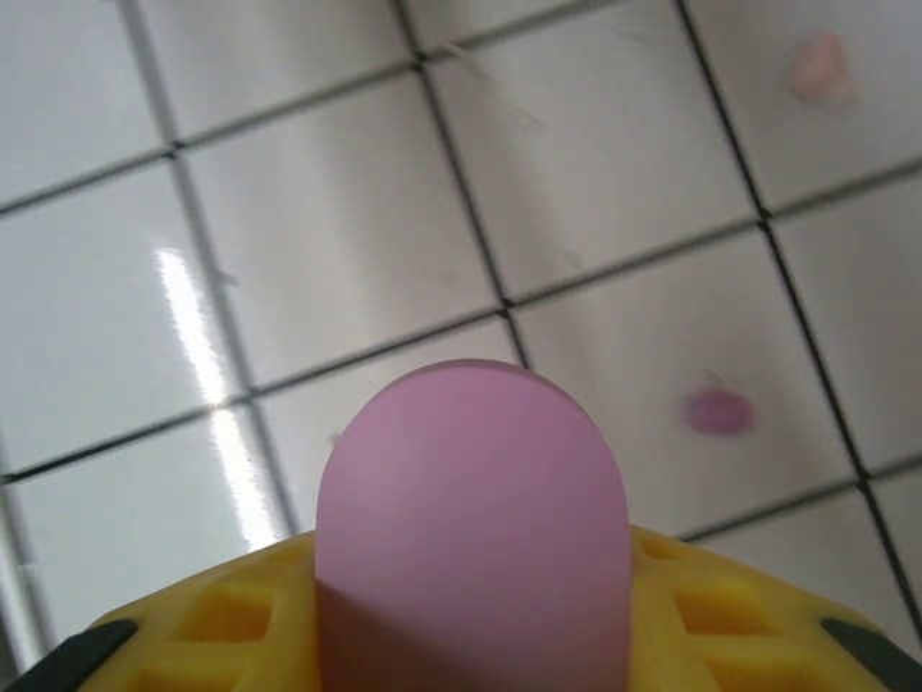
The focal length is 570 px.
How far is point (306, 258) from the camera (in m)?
0.213
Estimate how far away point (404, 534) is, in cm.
7.0
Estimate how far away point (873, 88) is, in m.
0.207
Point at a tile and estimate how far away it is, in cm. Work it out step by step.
Position in the image: (343, 238)
Edge pixels: (222, 267), (453, 188)
Size in the image = √((453 - 222)² + (267 - 188)²) = 244 px
Actual size ≈ 9.2 cm
Depth = focal length × actual size / size in the image = 570 × 9.2 / 244 = 21.5 cm
